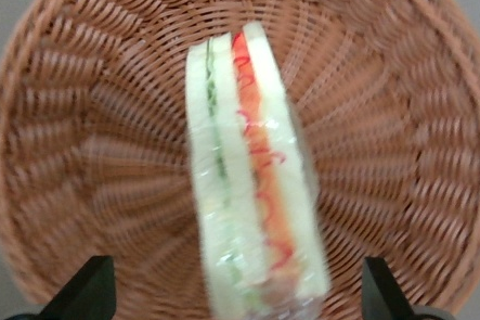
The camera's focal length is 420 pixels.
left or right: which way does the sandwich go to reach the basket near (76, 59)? left
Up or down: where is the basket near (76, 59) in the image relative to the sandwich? up
